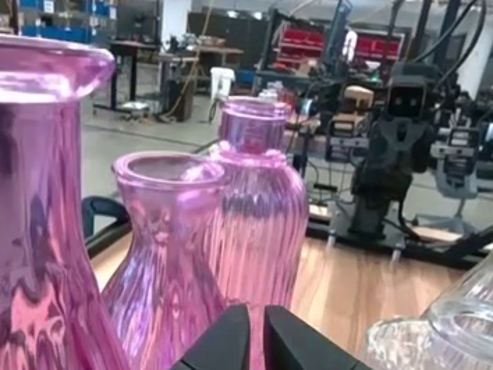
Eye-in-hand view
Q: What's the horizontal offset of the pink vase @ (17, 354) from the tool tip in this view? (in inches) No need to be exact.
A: 2 left
